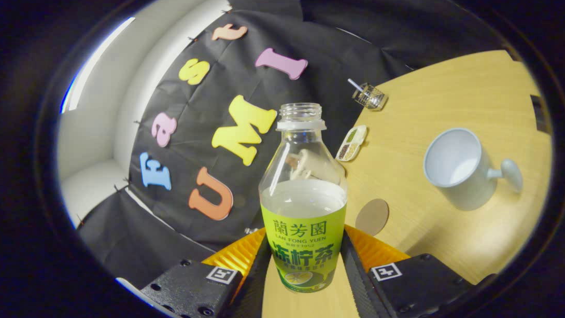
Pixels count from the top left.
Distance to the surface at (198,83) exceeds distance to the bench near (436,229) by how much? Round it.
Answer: 72cm
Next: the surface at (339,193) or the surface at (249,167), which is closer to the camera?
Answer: The surface at (339,193)
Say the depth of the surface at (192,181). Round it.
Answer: 92cm
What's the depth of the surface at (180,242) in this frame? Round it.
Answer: 80cm
